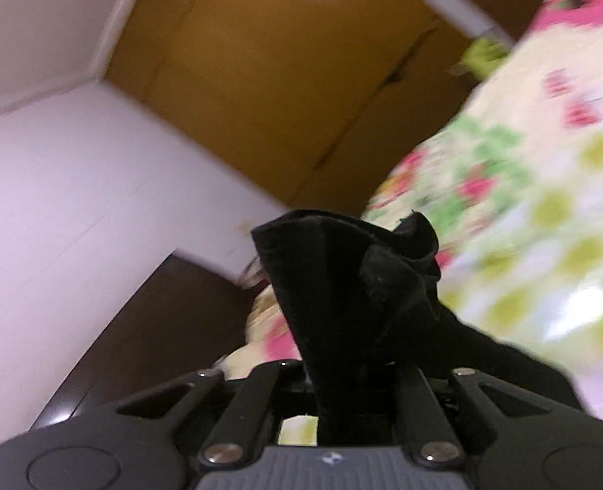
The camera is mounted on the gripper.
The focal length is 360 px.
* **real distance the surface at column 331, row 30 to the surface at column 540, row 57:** 1506 mm
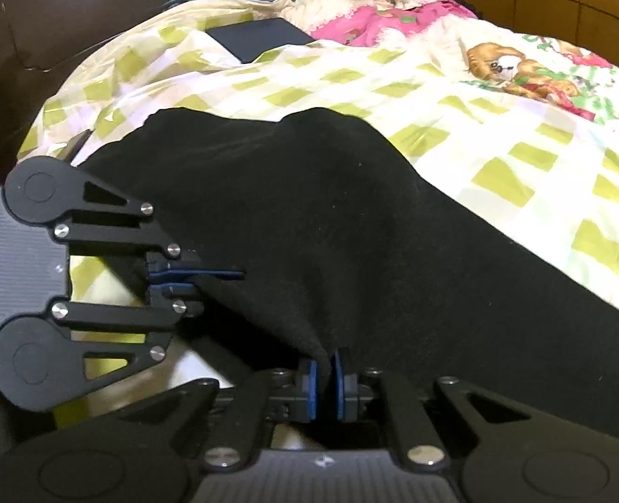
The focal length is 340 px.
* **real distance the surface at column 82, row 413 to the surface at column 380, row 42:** 762 mm
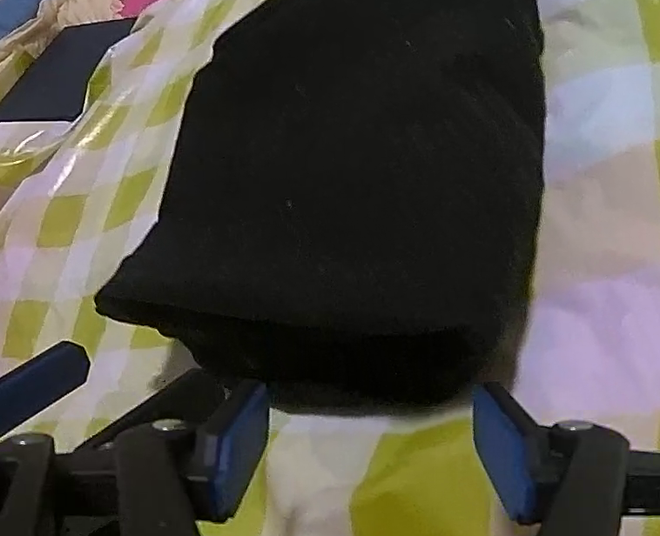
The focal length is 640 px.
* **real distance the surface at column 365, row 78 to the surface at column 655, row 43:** 136 mm
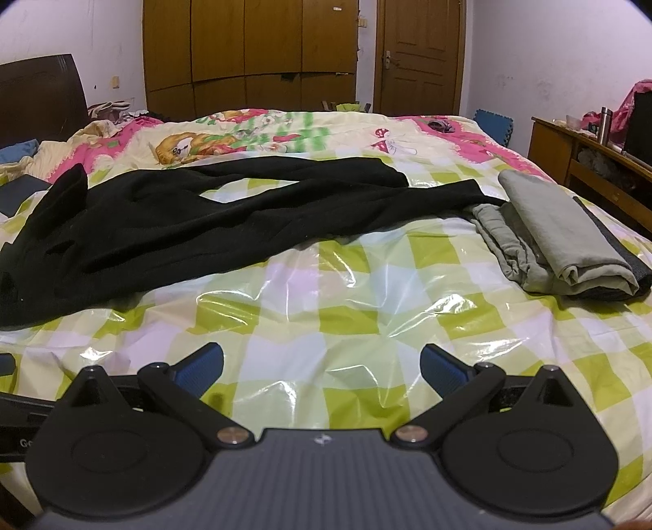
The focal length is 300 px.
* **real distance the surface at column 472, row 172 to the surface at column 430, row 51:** 2470 mm
